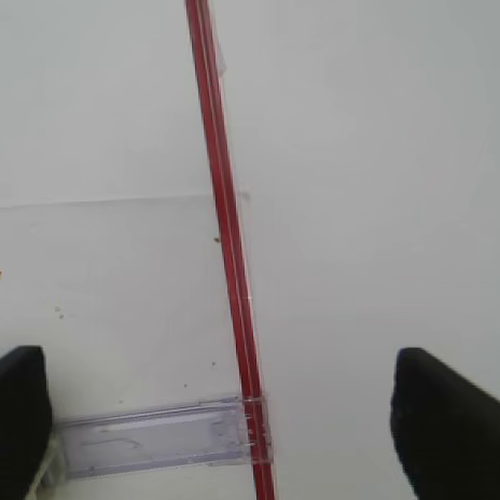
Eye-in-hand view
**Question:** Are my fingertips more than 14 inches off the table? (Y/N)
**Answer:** N.

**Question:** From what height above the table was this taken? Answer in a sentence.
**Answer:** It's 10 inches up.

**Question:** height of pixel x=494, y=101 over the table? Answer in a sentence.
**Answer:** It's 0 inches up.

